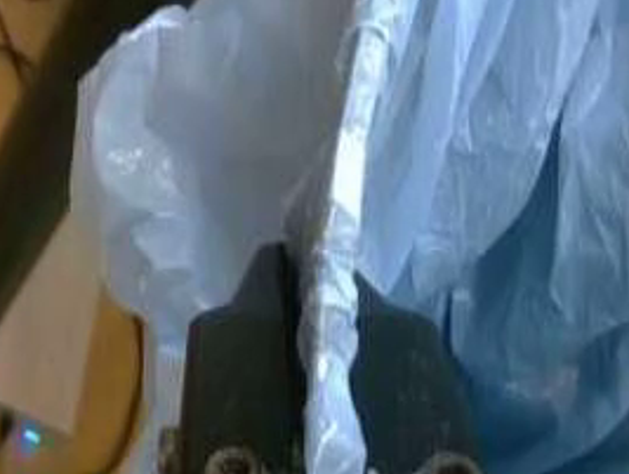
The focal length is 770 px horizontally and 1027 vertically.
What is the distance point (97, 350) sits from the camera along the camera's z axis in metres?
0.99

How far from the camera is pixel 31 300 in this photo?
912mm

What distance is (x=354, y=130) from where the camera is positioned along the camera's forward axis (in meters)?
0.11

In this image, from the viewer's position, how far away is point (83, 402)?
3.113ft

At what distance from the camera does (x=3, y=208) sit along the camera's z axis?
39.4cm

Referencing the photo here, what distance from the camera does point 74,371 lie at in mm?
916

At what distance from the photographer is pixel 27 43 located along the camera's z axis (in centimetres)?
109.7
